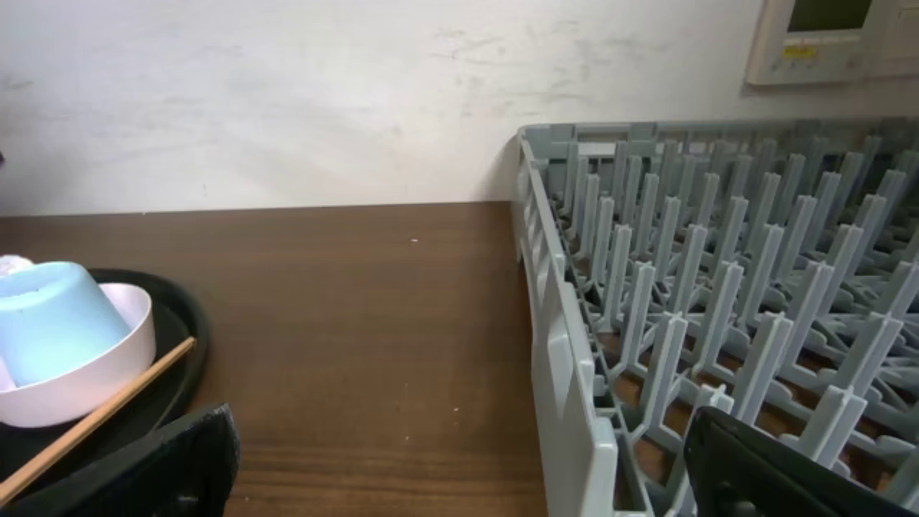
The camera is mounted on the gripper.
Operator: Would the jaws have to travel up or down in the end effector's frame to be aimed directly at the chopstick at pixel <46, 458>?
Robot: For pointing at the chopstick at pixel <46, 458>, the required vertical shift in gripper coordinates is down.
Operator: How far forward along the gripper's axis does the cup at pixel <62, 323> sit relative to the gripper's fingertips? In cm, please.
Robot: The forward distance from the fingertips along the tool axis to the cup at pixel <62, 323> is 18.5 cm.
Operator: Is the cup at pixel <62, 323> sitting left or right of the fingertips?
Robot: With respect to the fingers, the cup at pixel <62, 323> is located on the left.
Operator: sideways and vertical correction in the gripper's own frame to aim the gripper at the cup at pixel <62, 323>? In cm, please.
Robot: The alignment correction needed for the cup at pixel <62, 323> in the tool frame is 26.1 cm left and 9.6 cm down.
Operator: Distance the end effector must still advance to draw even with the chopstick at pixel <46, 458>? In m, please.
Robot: Projected onto the approach axis, the distance from the fingertips to the chopstick at pixel <46, 458> comes to 0.128 m.
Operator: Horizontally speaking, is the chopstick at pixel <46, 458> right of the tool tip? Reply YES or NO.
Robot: NO
